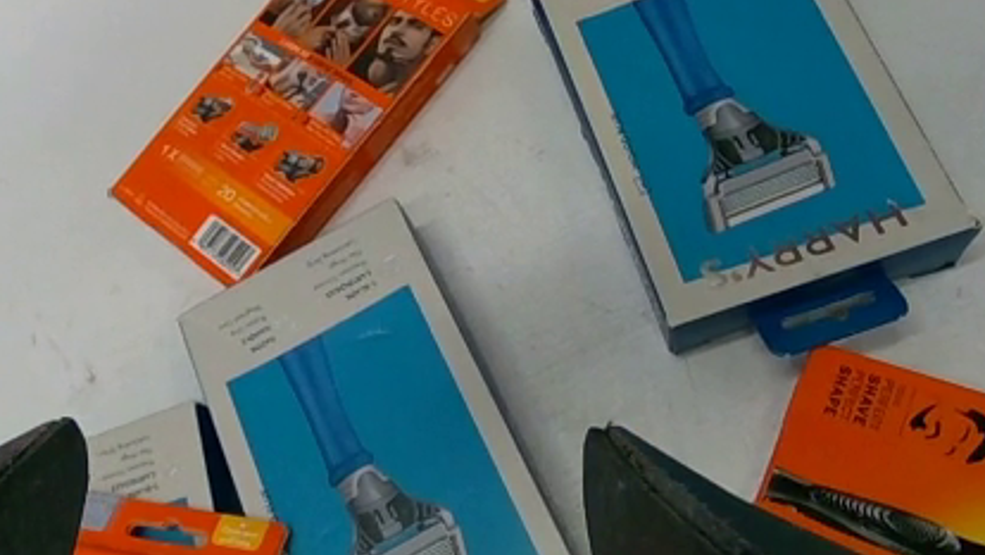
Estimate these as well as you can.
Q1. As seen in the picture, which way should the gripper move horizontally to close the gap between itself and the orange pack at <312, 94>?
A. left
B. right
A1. A

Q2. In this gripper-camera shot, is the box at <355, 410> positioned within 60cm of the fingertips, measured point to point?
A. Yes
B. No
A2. A

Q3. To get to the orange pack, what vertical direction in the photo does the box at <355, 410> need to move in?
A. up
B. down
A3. A

